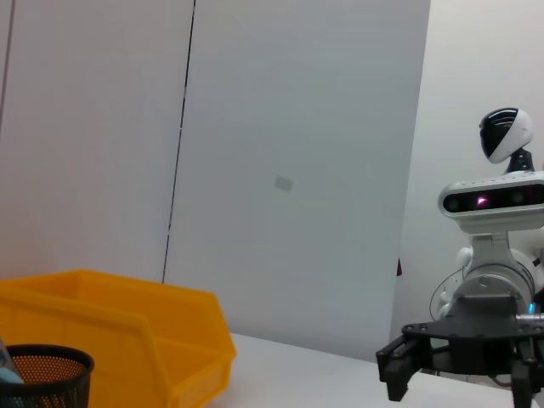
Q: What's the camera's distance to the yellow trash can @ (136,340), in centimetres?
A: 45.1 centimetres
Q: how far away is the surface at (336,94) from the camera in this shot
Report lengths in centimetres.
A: 85.3 centimetres
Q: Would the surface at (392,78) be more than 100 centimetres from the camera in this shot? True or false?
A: false
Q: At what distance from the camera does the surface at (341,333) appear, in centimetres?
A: 85.2 centimetres
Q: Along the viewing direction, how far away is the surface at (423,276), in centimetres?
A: 236.6 centimetres
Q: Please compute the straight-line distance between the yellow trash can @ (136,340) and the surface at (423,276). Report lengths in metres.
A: 2.096 metres
